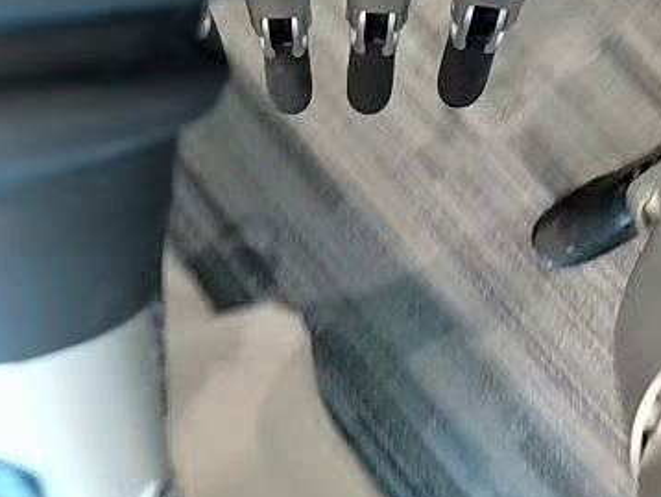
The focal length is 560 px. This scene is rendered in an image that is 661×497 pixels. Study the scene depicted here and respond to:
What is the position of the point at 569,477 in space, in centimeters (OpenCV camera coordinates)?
(24.2, 23.1, 56.9)

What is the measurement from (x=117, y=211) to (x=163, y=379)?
3.8 cm

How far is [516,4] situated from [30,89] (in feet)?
0.380

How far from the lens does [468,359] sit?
58.6 cm

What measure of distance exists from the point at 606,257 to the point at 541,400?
0.521ft

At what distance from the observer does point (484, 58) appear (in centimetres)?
15.3

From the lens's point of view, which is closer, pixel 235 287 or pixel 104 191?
pixel 104 191

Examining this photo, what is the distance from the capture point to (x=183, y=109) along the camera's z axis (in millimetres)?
60

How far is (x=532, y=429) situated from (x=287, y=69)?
1.726 ft

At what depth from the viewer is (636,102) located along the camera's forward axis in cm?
55.3

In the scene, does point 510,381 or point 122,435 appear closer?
point 122,435

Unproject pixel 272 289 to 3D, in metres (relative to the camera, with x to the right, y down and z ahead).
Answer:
(-0.065, 0.045, 0.625)

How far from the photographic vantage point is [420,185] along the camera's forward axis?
596 millimetres

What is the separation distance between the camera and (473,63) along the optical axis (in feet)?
0.512

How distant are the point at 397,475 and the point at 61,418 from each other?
57.6 centimetres

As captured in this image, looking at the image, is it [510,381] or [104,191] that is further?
[510,381]

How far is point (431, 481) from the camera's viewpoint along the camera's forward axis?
59.1 centimetres

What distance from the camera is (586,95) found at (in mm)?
562

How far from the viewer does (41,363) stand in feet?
0.227

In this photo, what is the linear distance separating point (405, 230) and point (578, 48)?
254 millimetres

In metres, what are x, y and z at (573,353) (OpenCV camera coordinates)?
(0.247, 0.107, 0.569)
